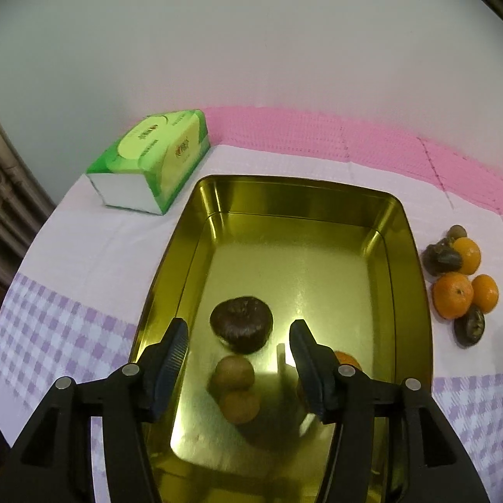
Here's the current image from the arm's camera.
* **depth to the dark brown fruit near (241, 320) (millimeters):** 145
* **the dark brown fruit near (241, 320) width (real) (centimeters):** 3.9
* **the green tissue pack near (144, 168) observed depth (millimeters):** 198
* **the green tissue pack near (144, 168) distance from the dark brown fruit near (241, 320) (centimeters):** 16.1
